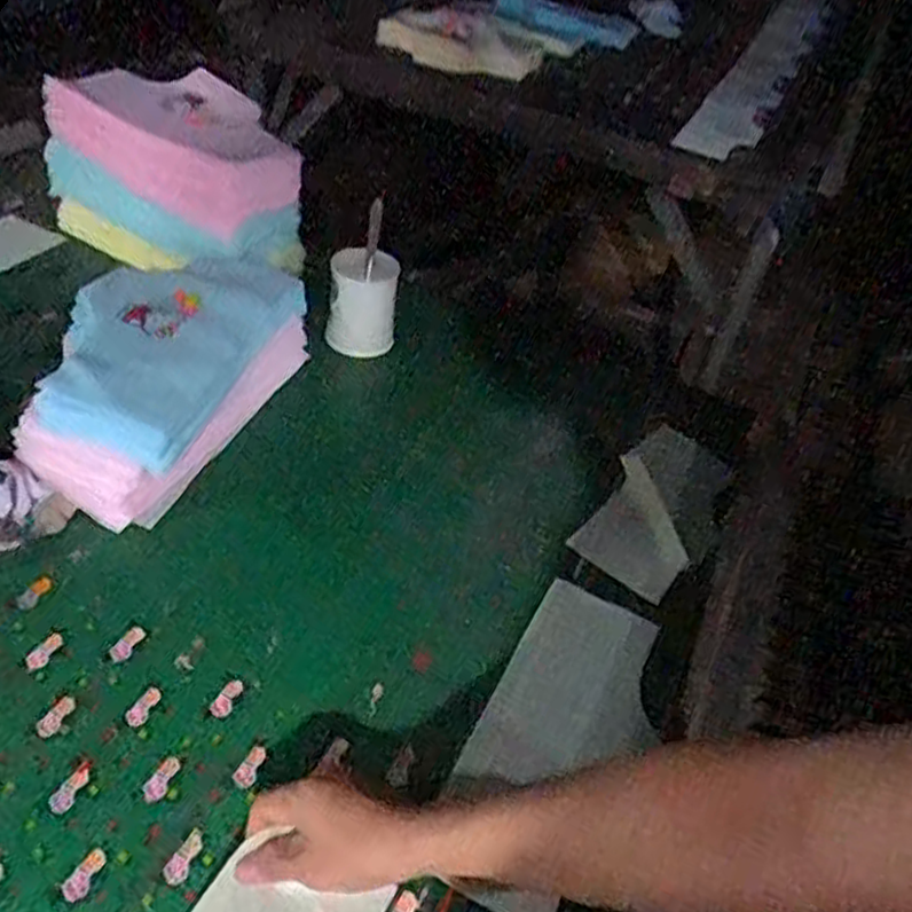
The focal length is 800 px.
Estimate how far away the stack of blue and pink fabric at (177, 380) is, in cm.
84.4
